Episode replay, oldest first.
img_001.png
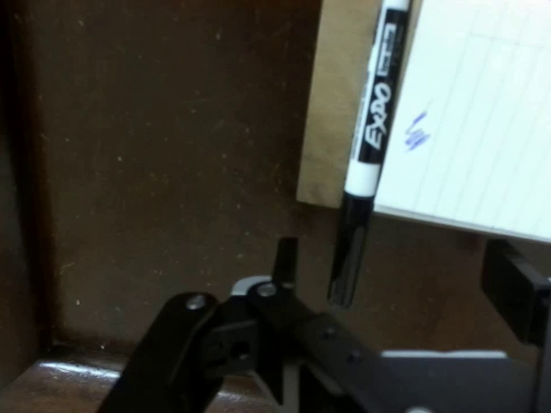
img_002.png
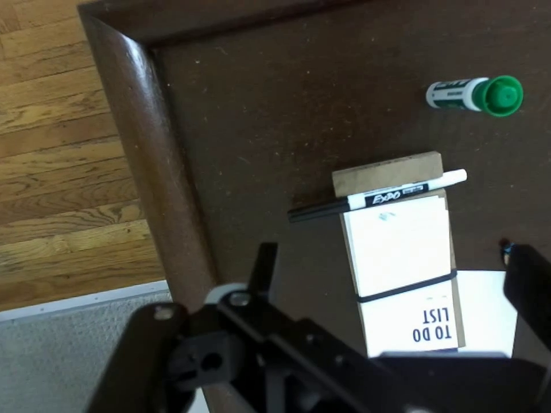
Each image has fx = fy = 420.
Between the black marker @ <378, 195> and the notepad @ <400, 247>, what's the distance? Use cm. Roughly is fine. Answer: 4
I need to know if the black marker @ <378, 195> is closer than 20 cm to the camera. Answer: Nope
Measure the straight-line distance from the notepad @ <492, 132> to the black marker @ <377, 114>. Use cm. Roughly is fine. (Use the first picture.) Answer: 4
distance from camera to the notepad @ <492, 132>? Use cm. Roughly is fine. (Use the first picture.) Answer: 13
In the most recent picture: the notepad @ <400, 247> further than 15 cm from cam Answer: Yep
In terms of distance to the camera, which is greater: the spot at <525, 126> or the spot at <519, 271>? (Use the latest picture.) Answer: spot at <525, 126>
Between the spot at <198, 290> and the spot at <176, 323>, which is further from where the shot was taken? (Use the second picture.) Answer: spot at <198, 290>
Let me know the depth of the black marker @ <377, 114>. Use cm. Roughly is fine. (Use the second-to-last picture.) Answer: 14
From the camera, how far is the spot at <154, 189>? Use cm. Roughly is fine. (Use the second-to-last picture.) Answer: 18
